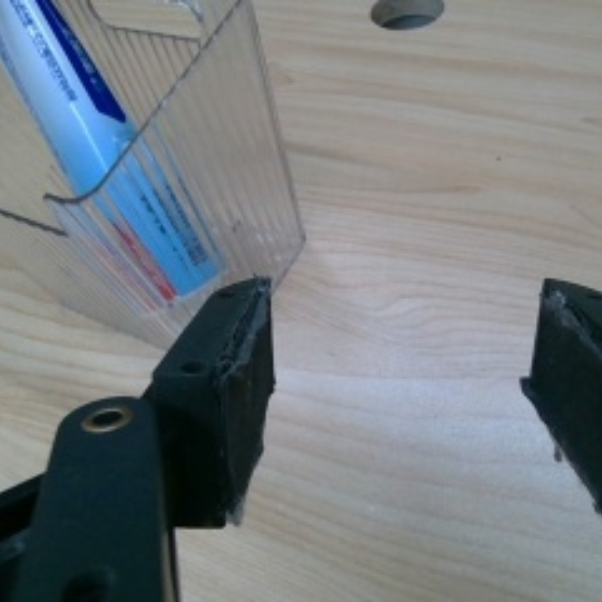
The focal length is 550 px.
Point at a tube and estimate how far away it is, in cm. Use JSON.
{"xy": [99, 151], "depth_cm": 18.3}
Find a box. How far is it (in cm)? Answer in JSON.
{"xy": [206, 176], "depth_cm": 17.5}
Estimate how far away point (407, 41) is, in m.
0.342
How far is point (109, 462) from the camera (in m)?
0.061
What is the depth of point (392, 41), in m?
0.345
